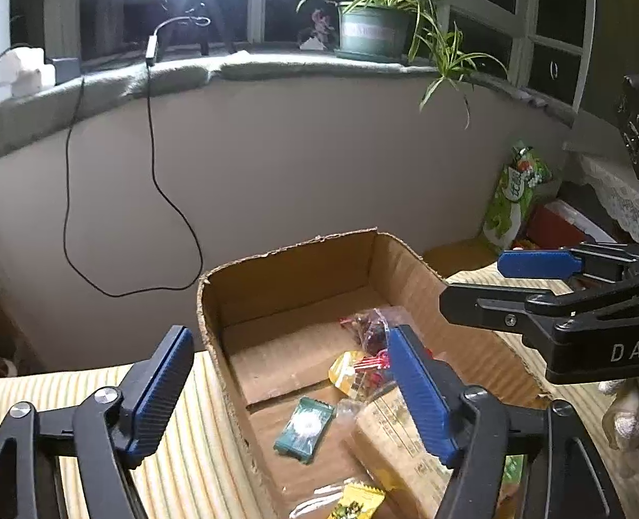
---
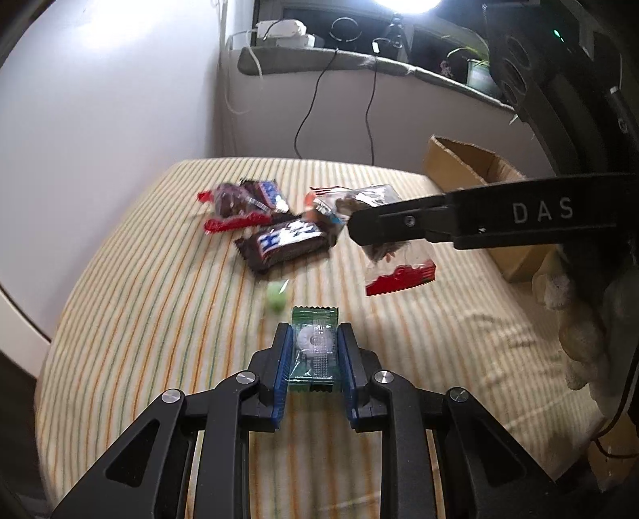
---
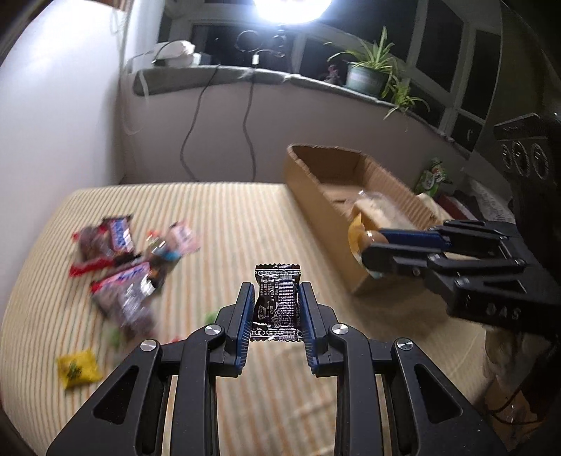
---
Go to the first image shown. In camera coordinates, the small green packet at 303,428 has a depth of 20.1 cm.
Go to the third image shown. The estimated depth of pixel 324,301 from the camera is 20.2 cm.
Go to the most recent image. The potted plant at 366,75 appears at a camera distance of 54.2 cm.
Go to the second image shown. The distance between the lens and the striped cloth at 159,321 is 13.8 cm.
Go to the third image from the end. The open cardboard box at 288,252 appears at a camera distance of 25.7 cm.
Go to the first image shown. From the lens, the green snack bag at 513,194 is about 74.0 cm away.
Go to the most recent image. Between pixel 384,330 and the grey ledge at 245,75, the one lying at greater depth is the grey ledge at 245,75.
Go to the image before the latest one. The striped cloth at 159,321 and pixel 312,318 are 10.6 cm apart.
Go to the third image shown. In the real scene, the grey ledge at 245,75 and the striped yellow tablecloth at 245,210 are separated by 42.2 cm, point to point.
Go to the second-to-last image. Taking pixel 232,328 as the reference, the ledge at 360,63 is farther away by 31.2 cm.
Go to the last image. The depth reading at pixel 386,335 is 17.7 cm.
